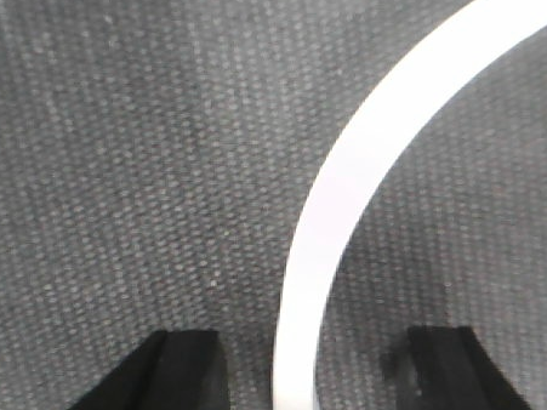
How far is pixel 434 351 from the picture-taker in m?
0.098

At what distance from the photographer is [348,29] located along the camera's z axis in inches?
4.11

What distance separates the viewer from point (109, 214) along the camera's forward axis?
0.368 feet

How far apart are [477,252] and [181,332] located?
57 mm

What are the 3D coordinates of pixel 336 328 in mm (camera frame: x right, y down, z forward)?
(12, 24, 117)

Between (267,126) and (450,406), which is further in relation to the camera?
(267,126)

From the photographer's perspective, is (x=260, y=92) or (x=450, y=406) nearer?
(x=450, y=406)

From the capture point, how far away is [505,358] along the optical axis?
11.8 cm

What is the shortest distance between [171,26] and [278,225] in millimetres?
40

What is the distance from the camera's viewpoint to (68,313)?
11.8 cm

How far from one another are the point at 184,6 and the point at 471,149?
0.187 feet

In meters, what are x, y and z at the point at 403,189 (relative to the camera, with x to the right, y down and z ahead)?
(0.024, -0.003, 0.111)

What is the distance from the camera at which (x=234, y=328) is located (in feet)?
0.385

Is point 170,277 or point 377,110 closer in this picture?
point 377,110

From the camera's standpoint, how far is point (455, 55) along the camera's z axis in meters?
0.091

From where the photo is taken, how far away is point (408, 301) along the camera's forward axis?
116mm

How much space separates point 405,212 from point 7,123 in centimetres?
7.3

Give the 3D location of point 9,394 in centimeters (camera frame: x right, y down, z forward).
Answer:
(-5.2, 3.7, 12.2)

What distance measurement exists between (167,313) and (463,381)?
5.6 centimetres

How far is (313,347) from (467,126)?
0.048 meters

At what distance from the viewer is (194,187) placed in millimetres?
110
